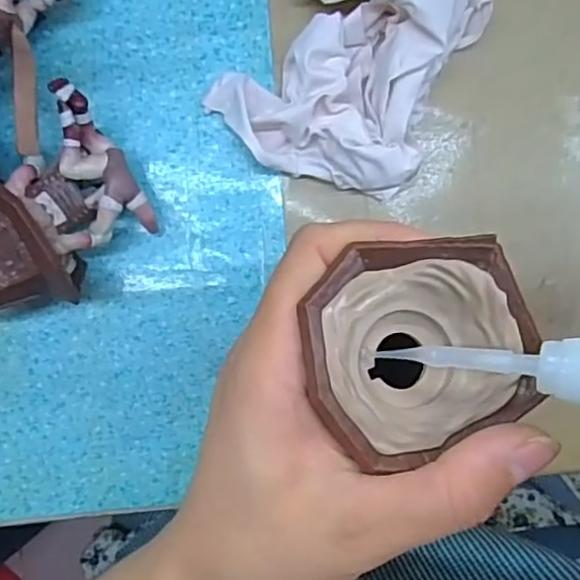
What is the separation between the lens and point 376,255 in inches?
7.11

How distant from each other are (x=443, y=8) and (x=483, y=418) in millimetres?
163

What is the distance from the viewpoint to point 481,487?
16.1 centimetres

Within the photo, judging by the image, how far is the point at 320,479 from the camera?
0.559 ft

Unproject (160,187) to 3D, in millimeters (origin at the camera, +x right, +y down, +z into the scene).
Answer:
(-57, -43, 285)

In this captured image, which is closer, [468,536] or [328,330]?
[328,330]

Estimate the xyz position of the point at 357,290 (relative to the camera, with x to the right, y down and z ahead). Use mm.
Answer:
(19, 1, 177)

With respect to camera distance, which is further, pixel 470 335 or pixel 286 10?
pixel 286 10

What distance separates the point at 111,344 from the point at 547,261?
0.20 meters

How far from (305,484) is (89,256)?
6.36 inches

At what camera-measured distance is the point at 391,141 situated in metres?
0.27

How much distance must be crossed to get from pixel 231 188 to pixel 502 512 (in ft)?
0.78

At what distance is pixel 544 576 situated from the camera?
274 mm

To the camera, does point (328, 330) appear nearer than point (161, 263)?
Yes

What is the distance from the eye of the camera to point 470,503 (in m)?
0.16

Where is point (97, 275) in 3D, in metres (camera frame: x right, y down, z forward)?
(-0.086, -0.005, 0.284)

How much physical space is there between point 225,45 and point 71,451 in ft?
0.64

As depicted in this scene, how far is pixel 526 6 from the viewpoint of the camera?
28.9 cm

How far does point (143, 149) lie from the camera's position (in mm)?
284

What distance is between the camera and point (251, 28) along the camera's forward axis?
284 millimetres

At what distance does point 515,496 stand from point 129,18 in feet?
1.05
